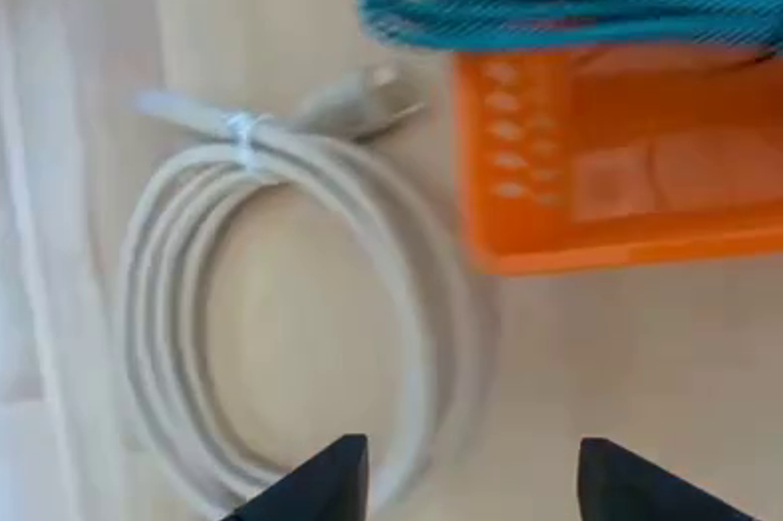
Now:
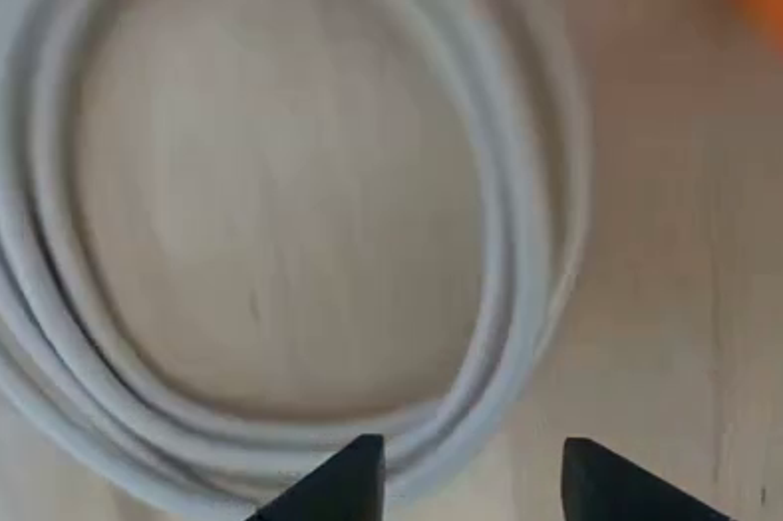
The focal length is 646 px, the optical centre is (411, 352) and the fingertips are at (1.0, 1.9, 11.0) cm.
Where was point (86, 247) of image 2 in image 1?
[201, 354]
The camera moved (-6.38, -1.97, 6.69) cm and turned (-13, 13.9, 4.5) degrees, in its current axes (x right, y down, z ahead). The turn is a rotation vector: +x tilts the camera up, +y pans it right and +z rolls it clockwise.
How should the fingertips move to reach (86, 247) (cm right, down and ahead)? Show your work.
Same point in image 1: (201, 354)
Lens distortion: small
Without the rotation = (201, 354) rotated by (13, -13.9, -4.5) degrees = (-5, 221)
Shift in x = -5 − 86 = -91 px
Pixels from centre = -5 − 411 = -416 px
Depth = (focal length × move right − pixels from centre × move ahead) ÷ shift = (646 × (-6.38) − (-416) × 6.69) ÷ (-91) = (-4121.48 − (-2783.04)) ÷ (-91) = -1338.44 ÷ (-91) = 14.7 cm
Right of the camera = (x − centre x) × depth ÷ focal length = (86 − 411) × 14.7 ÷ 646 = -7.4 cm
Down from the camera = (y − centre y) × depth ÷ focal length = (247 − 352) × 14.7 ÷ 646 = -2.4 cm
From the fingertips = (right, down, depth) − fingertips = (-7.4, -2.4, 14.7) − (1.0, 1.9, 11.0) = (-8.4, -4.3, 3.7) cm
Between the fingers? no
